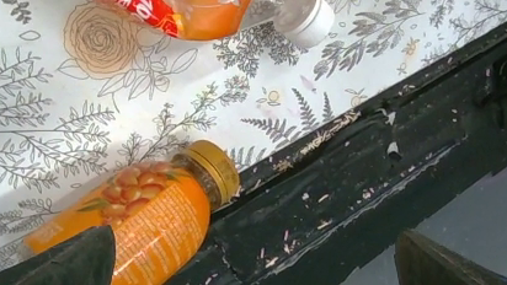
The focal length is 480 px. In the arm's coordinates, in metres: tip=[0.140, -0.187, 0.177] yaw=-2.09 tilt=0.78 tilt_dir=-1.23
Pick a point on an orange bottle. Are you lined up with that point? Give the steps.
Orange bottle: at (155, 204)
Going straight down, the gripper lands at: (108, 140)
Offset right in the image ≈ 0.006 m
Offset up in the image ≈ -0.022 m
Image right, in the arm's axes = (cos(yaw), sin(yaw)) = (cos(-2.09), sin(-2.09)) = (-0.496, -0.868)
Image up, in the arm's axes = (-sin(yaw), cos(yaw)) = (0.868, -0.496)
Move = offset right × image right + offset up × image up = 0.006 × (-0.496, -0.868) + (-0.022) × (0.868, -0.496) = (-0.022, 0.006) m
Goal = tip + move = (0.140, -0.187) + (-0.022, 0.006) = (0.118, -0.181) m
Distance to move = √((-0.022)² + 0.006²) = 0.023 m
Lined up (within 0.02 m)? 0.023 ≥ 0.02, so no
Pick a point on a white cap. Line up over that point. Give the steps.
White cap: at (307, 16)
Going straight down, the gripper lands at: (108, 140)
Offset right in the image ≈ 0.101 m
Offset up in the image ≈ 0.068 m
Image right, in the arm's axes = (cos(yaw), sin(yaw)) = (cos(-2.09), sin(-2.09)) = (-0.496, -0.868)
Image up, in the arm's axes = (-sin(yaw), cos(yaw)) = (0.868, -0.496)
Move = offset right × image right + offset up × image up = 0.101 × (-0.496, -0.868) + 0.068 × (0.868, -0.496) = (0.009, -0.121) m
Goal = tip + move = (0.140, -0.187) + (0.009, -0.121) = (0.149, -0.308) m
Distance to move = √(0.009² + (-0.121)²) = 0.121 m
Lined up before the move (within 0.02 m)? 0.121 ≥ 0.02, so no
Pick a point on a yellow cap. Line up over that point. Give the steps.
Yellow cap: at (213, 159)
Going straight down, the gripper lands at: (108, 140)
Offset right in the image ≈ 0.049 m
Offset up in the image ≈ -0.010 m
Image right, in the arm's axes = (cos(yaw), sin(yaw)) = (cos(-2.09), sin(-2.09)) = (-0.496, -0.868)
Image up, in the arm's axes = (-sin(yaw), cos(yaw)) = (0.868, -0.496)
Move = offset right × image right + offset up × image up = 0.049 × (-0.496, -0.868) + (-0.010) × (0.868, -0.496) = (-0.033, -0.038) m
Goal = tip + move = (0.140, -0.187) + (-0.033, -0.038) = (0.107, -0.225) m
Distance to move = √((-0.033)² + (-0.038)²) = 0.050 m
Lined up before the move (within 0.02 m)? 0.050 ≥ 0.02, so no
